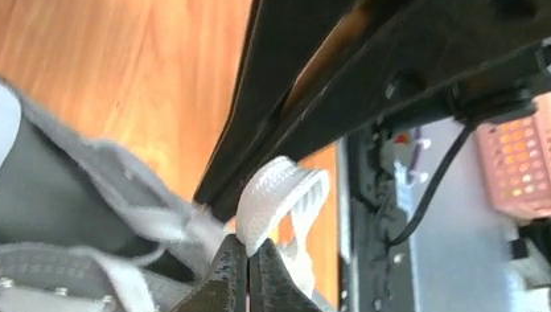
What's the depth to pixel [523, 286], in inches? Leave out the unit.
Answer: 33.6
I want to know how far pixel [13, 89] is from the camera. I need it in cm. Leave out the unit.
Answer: 15.8
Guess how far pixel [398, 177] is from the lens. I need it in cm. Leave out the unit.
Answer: 51.4
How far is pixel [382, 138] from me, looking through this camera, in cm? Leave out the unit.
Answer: 47.2
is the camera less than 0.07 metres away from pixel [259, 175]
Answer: no
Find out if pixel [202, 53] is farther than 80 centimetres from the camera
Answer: no
